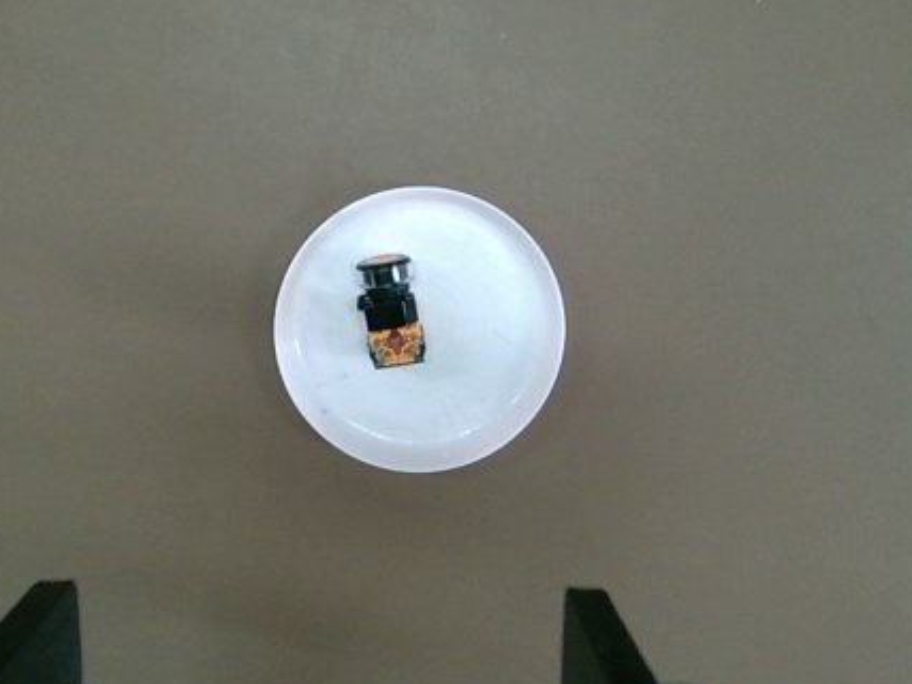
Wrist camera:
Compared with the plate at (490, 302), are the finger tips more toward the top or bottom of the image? bottom
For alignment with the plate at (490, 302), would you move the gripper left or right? right
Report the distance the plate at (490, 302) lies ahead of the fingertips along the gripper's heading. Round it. 37 cm
